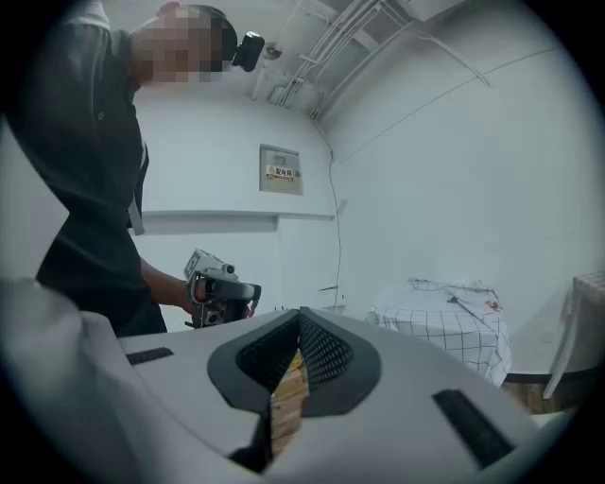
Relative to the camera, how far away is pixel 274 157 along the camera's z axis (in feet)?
4.669

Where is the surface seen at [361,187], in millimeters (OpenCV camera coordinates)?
(626, -554, 1407)

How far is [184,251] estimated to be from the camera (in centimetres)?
99.8

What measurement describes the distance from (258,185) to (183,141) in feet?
2.856

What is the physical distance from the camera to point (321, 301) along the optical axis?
145.8 cm

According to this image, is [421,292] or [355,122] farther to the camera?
[355,122]

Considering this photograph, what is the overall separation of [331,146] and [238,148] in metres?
1.241

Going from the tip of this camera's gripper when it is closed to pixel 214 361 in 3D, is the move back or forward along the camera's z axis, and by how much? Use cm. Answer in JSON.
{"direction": "back", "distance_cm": 6.3}

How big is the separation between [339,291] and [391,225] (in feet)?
2.967

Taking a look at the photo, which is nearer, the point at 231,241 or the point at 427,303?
the point at 427,303

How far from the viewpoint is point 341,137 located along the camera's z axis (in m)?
1.594

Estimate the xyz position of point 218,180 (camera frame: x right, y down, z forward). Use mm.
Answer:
(-725, -515, 1077)

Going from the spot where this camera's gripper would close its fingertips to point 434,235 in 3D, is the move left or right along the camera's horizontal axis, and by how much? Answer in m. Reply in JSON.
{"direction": "right", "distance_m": 0.992}

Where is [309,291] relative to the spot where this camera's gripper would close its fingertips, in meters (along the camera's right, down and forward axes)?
(0.077, 0.481, 1.304)

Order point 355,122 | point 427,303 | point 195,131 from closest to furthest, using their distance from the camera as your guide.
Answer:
point 427,303 → point 195,131 → point 355,122

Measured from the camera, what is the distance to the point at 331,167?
170.2 centimetres

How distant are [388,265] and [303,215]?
3.116 ft

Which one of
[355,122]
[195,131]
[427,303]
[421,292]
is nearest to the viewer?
[427,303]

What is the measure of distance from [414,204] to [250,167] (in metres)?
1.481

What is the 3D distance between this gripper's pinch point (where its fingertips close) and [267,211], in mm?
1221

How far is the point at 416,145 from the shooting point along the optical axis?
34.28 inches

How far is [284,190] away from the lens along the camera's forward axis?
4.643 feet

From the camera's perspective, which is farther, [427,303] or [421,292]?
[421,292]

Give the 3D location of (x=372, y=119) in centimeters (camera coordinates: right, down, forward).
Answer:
(76.2, -130.6, 118.4)

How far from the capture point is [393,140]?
1042 mm

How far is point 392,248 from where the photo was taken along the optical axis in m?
1.139

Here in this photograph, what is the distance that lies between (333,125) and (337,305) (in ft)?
7.853
